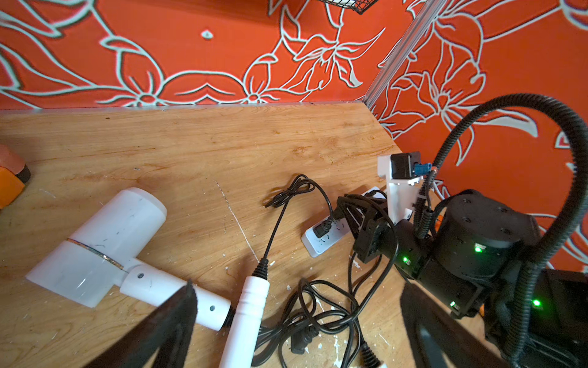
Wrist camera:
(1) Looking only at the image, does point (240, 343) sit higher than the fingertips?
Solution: No.
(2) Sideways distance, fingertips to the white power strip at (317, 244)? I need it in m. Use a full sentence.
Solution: Lining my fingers up with the white power strip at (317, 244) takes a sideways move of 0.035 meters right.
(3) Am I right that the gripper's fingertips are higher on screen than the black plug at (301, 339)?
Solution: Yes.
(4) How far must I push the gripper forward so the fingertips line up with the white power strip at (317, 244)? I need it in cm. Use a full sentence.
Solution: Moving straight along its axis, the tool tip reaches the level of the white power strip at (317, 244) after 20.7 centimeters.
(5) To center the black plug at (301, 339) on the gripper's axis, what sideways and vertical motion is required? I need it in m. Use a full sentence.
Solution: To center the black plug at (301, 339) on the tool axis, the gripper moves 0.005 meters right and 0.216 meters down.
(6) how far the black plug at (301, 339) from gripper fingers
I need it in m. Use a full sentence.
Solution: The Euclidean distance from the gripper fingertips to the black plug at (301, 339) is 0.235 meters.
